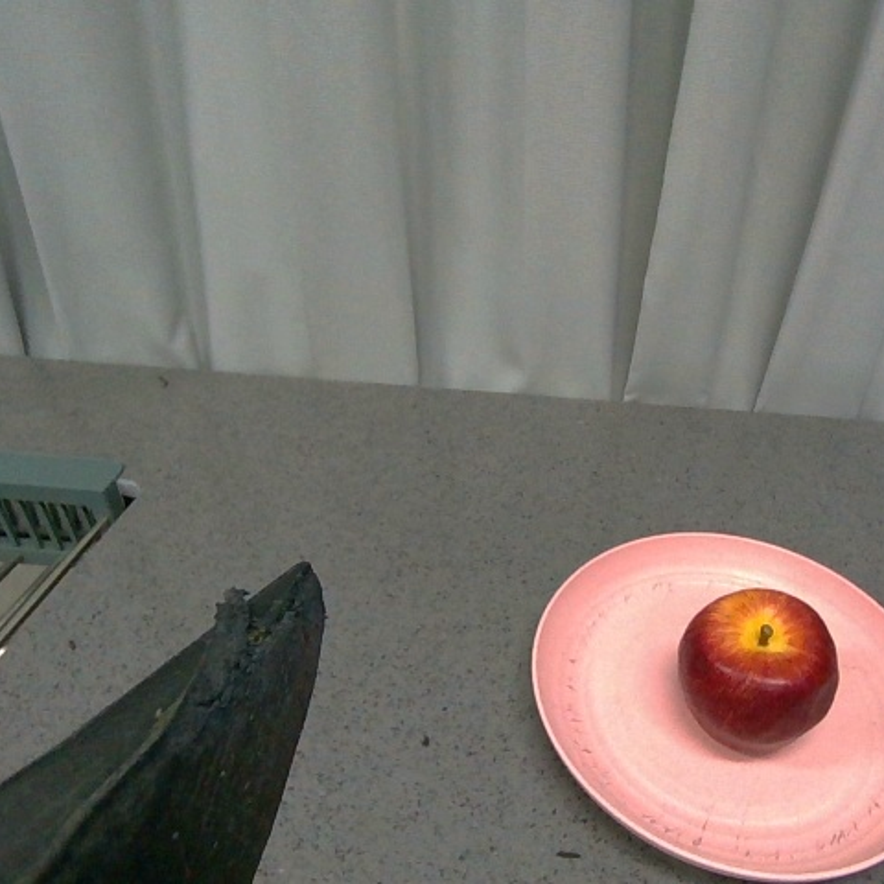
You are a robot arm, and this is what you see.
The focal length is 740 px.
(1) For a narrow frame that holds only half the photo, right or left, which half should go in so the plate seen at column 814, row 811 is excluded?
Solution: Left.
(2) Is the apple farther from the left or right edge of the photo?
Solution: Left.
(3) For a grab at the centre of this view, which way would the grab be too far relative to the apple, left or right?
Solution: Left.
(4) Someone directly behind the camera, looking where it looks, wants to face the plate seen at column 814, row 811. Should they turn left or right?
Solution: Right.
